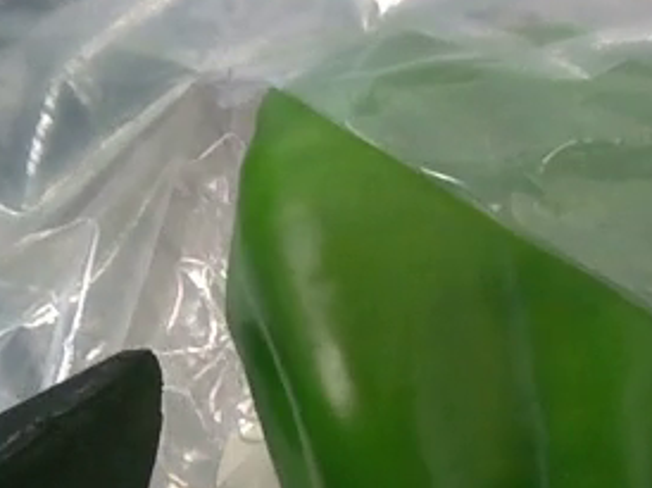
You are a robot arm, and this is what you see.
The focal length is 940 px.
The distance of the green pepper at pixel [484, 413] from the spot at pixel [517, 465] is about 0.7 cm.
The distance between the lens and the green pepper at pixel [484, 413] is 10.9 cm.
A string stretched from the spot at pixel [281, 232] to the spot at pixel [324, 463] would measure 2.9 cm.
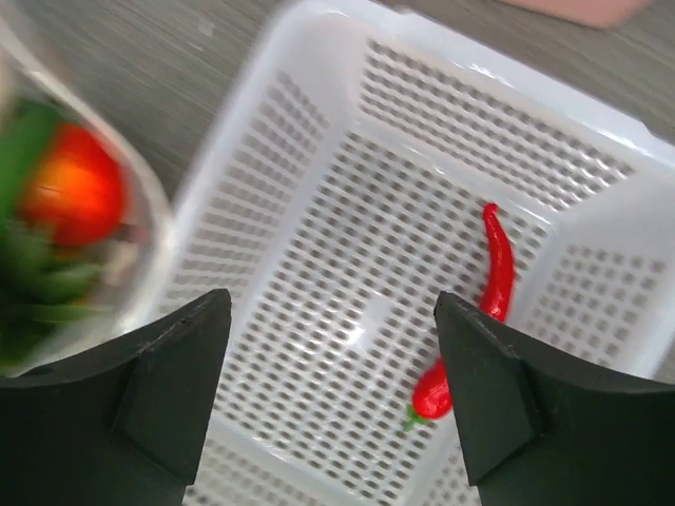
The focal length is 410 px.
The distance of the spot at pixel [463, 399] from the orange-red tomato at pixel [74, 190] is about 24.0 cm.
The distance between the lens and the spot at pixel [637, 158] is 21.6 cm.
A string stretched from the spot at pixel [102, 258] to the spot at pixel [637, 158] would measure 32.0 cm.
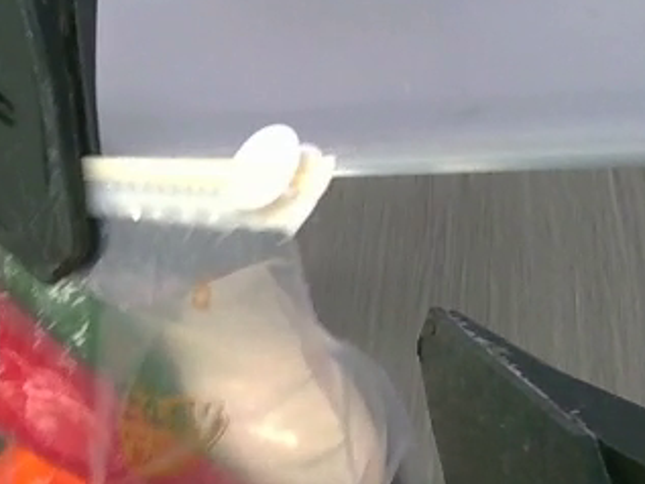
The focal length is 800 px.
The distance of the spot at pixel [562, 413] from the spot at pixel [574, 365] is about 33.1 cm.
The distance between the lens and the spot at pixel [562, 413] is 9.8 cm.
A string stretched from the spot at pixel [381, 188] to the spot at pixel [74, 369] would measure 35.6 cm.
